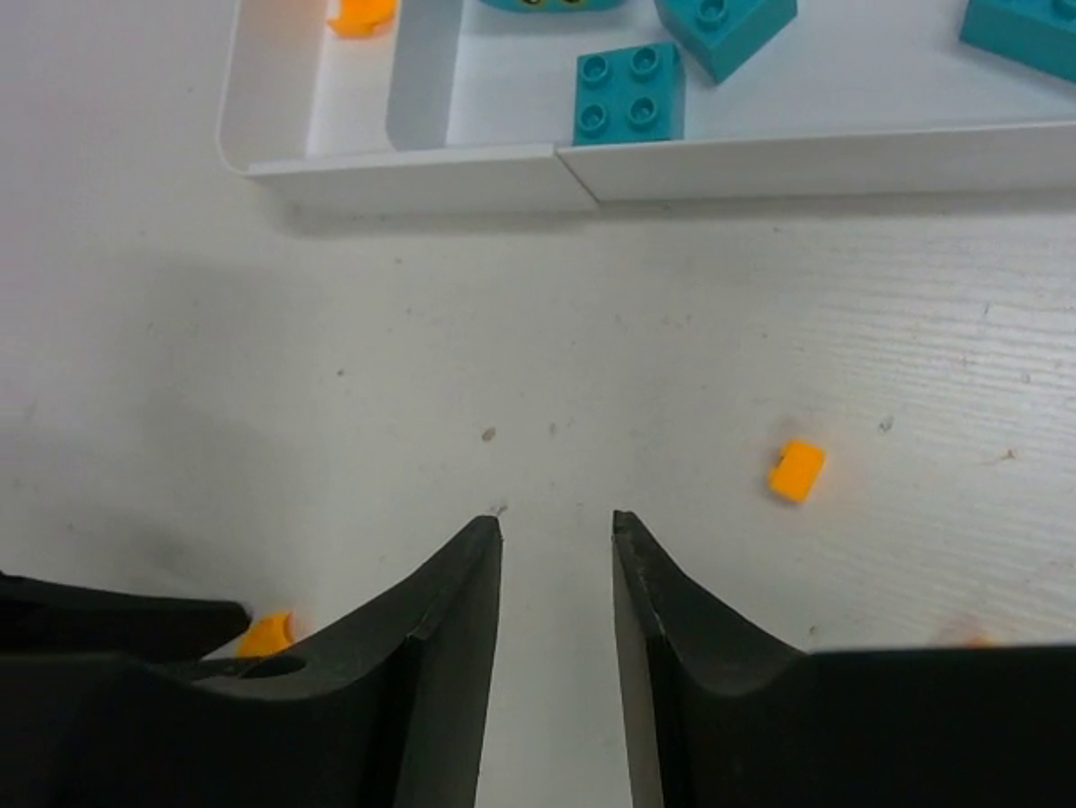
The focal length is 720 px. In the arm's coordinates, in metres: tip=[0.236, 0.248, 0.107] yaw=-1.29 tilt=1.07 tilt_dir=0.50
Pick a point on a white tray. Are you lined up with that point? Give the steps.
White tray: pixel (438, 116)
Going straight down, the gripper lands at: (661, 534)
Error right in the picture ≈ -0.073 m
Error up in the picture ≈ 0.150 m
Picture right, in the arm's axes = (cos(yaw), sin(yaw)) = (cos(-1.29), sin(-1.29)) = (0.277, -0.961)
Picture up, in the arm's axes = (-sin(yaw), cos(yaw)) = (0.961, 0.277)
Move = error right * picture right + error up * picture up = -0.073 * (0.277, -0.961) + 0.150 * (0.961, 0.277) = (0.124, 0.112) m
Target = tip + move = (0.236, 0.248) + (0.124, 0.112) = (0.360, 0.360) m
Distance to move = sqrt(0.124^2 + 0.112^2) = 0.167 m
Lined up (within 0.02 m)? 0.167 >= 0.02, so no
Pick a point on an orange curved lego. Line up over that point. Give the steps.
Orange curved lego: pixel (271, 635)
Going straight down, the gripper lands at: (661, 534)
Error right in the picture ≈ -0.154 m
Error up in the picture ≈ -0.037 m
Picture right, in the arm's axes = (cos(yaw), sin(yaw)) = (cos(-1.29), sin(-1.29)) = (0.277, -0.961)
Picture up, in the arm's axes = (-sin(yaw), cos(yaw)) = (0.961, 0.277)
Move = error right * picture right + error up * picture up = -0.154 * (0.277, -0.961) + (-0.037) * (0.961, 0.277) = (-0.078, 0.138) m
Target = tip + move = (0.236, 0.248) + (-0.078, 0.138) = (0.158, 0.386) m
Distance to move = sqrt((-0.078)^2 + 0.138^2) = 0.159 m
Lined up before the move (within 0.02 m)? 0.159 >= 0.02, so no
